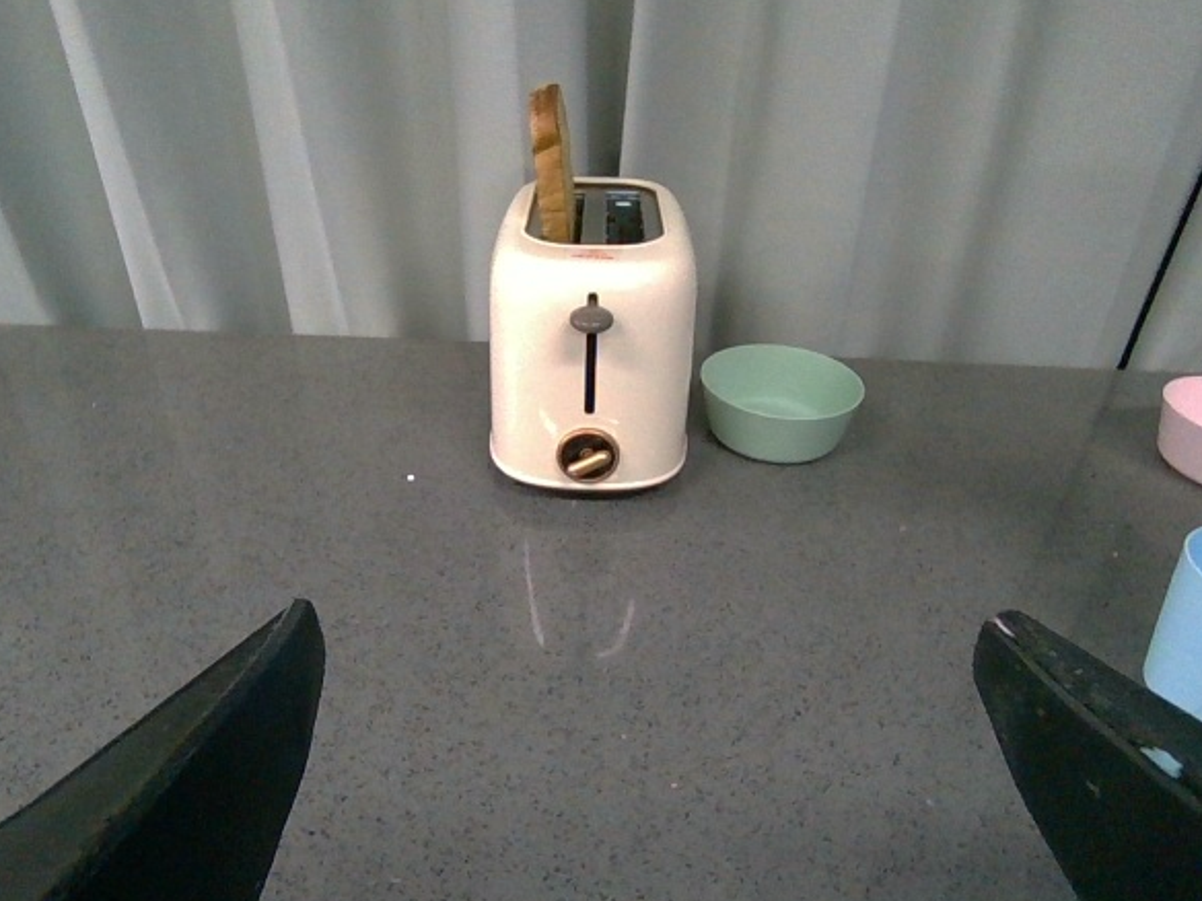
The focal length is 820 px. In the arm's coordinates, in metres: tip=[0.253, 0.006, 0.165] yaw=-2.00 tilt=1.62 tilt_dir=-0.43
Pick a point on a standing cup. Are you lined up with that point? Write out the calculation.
Standing cup: at (1192, 624)
Spot straight below the gripper: below the picture
Gap right in the picture ≈ 0.286 m
Gap up in the picture ≈ 0.220 m
Picture right, in the arm's axes = (cos(yaw), sin(yaw)) = (cos(-2.00), sin(-2.00)) = (-0.416, -0.909)
Picture up, in the arm's axes = (-sin(yaw), cos(yaw)) = (0.909, -0.416)
Move = gap right · picture right + gap up · picture up = 0.286 · (-0.416, -0.909) + 0.220 · (0.909, -0.416) = (0.081, -0.351) m
Goal = tip + move = (0.253, 0.006) + (0.081, -0.351) = (0.334, -0.345) m
Length of the move = √(0.081² + (-0.351)²) = 0.360 m
Lined up (within 0.02 m)? 0.360 ≥ 0.02, so no
